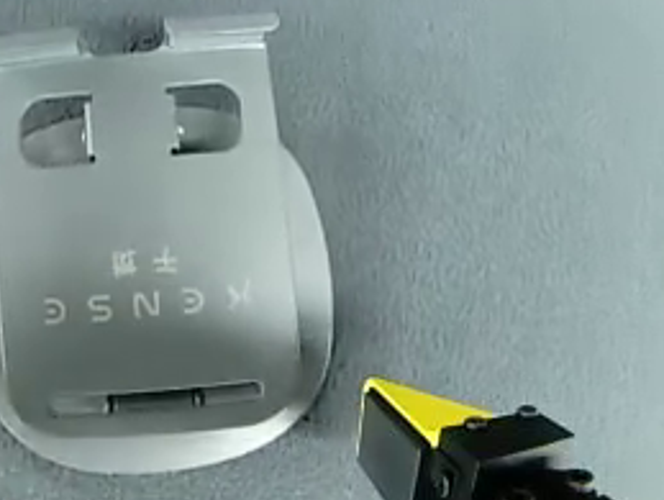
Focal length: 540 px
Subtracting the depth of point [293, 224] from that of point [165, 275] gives -2.5 centimetres.
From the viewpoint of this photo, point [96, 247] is 9.5 centimetres away.
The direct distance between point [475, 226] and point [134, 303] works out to 8.8 centimetres.
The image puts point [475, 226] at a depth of 14.0 centimetres.
